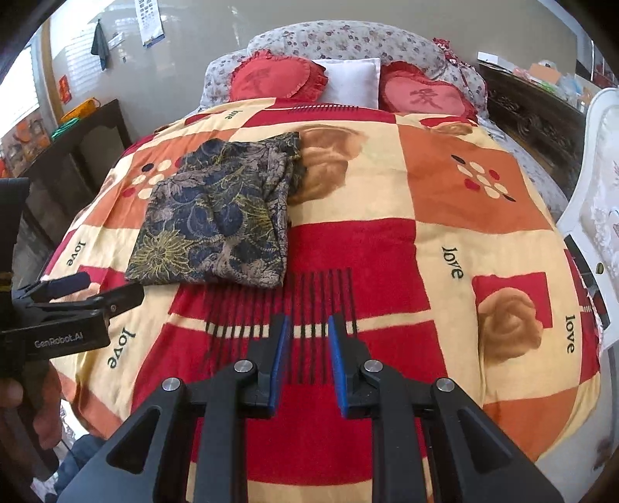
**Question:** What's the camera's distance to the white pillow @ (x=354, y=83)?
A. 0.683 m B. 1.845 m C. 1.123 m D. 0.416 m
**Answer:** A

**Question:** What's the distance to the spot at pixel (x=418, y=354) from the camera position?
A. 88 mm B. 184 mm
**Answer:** B

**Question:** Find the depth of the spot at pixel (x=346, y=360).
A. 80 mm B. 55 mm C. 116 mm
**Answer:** A

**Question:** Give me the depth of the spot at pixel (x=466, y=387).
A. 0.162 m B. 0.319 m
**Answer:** A

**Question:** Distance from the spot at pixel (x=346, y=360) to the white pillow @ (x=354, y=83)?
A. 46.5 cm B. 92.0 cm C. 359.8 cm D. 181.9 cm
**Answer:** B

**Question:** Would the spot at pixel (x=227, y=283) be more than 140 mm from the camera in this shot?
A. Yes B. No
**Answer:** A

